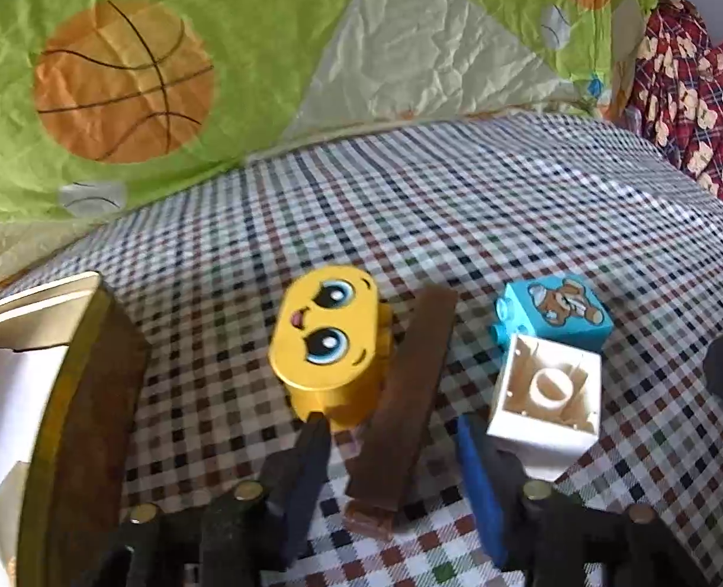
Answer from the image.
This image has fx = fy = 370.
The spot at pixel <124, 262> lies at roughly 0.238 m from the camera.
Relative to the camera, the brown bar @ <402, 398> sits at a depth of 0.113 m.
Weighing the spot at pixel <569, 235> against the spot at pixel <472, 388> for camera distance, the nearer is the spot at pixel <472, 388>.
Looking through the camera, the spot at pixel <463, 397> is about 0.135 m away.
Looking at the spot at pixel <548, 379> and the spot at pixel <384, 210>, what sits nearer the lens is the spot at pixel <548, 379>.
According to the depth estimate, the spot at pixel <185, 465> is 0.123 m from the camera.
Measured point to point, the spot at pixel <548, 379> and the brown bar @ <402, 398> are 0.047 m apart.
